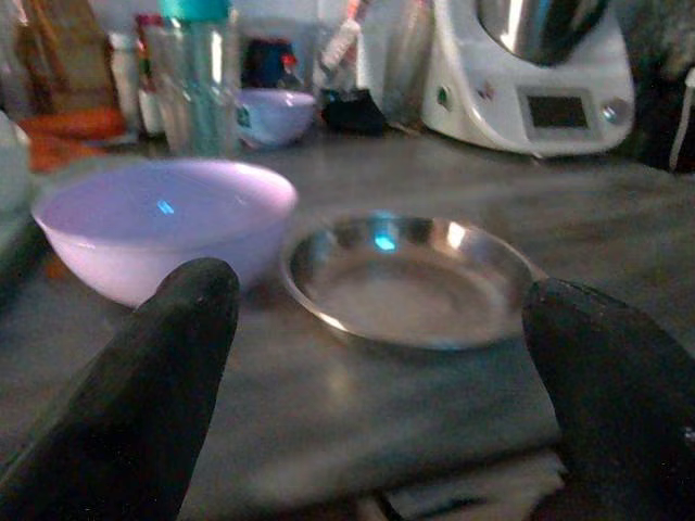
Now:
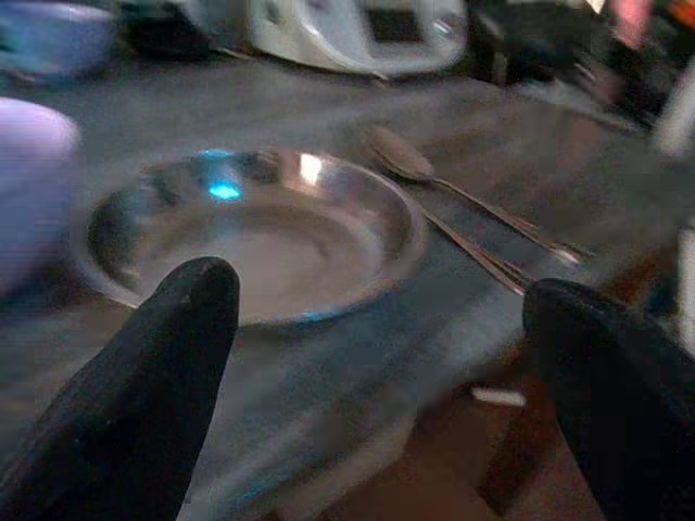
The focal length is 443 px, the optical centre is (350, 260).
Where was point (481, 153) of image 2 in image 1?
[627, 237]
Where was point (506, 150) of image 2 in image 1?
[657, 237]
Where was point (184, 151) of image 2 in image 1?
[356, 209]
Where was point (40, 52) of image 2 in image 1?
[265, 127]
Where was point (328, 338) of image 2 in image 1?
[448, 368]
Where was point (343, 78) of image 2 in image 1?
[500, 156]
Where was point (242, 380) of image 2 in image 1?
[378, 383]
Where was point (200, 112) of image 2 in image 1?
[372, 178]
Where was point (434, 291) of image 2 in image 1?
hidden
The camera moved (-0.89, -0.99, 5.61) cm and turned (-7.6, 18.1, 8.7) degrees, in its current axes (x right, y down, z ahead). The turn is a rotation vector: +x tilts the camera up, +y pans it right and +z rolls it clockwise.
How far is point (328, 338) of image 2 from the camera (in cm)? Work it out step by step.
In image 1: (448, 368)
Lens distortion: small
Corrected for the turn = (448, 368) rotated by (7.6, -18.1, -8.7) degrees = (316, 301)
Disparity in y = 301 − 338 = -37 px
Pixels from centre = 301 − 260 = 41 px
Depth = (focal length × move down − pixels from centre × move ahead) / disparity = (443 × (-0.99) − 41 × 5.61) / (-37) = (-438.57 − 230.01) / (-37) = -668.58 / (-37) = 18.1 cm
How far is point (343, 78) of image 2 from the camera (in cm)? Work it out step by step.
In image 1: (500, 156)
Lens distortion: small
Corrected for the turn = (500, 156) rotated by (7.6, -18.1, -8.7) degrees = (337, 87)
Disparity in y = 87 − 78 = 9 px, too small to triangulate
Depth ≈ 55.5 cm
